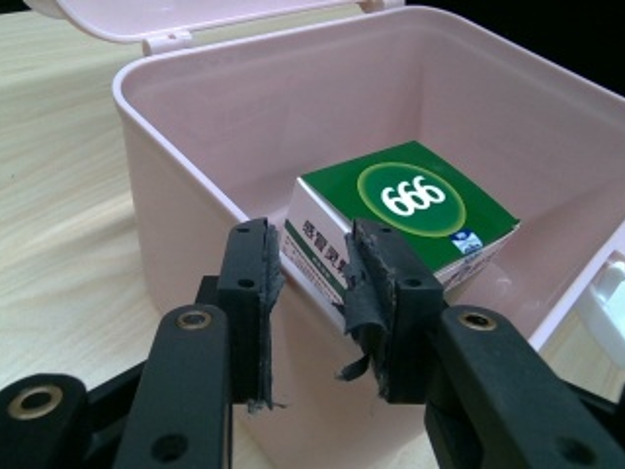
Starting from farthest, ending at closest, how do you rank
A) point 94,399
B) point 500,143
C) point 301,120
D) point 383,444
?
1. point 500,143
2. point 301,120
3. point 383,444
4. point 94,399

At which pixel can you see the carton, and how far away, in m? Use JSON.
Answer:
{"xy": [418, 200], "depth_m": 0.212}

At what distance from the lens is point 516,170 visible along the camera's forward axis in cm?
27.0

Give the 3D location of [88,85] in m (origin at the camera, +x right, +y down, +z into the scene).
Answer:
(-0.194, -0.130, 0.352)

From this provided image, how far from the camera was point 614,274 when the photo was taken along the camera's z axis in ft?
0.454

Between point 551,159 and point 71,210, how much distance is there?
0.292 m

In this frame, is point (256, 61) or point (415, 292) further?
point (256, 61)

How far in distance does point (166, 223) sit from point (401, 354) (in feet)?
0.366

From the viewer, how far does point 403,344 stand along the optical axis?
0.079m

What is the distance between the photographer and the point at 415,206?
208mm

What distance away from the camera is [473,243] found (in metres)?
0.201

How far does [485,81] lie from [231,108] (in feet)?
0.517

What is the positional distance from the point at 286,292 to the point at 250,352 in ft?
0.078

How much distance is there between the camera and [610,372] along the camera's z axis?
268mm

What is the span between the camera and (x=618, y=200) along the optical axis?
23.5 centimetres

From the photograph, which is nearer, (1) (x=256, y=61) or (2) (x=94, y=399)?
(2) (x=94, y=399)

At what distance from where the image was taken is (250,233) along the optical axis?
0.094 m

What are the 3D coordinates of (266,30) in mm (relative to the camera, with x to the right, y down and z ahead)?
(-56, -244, 503)
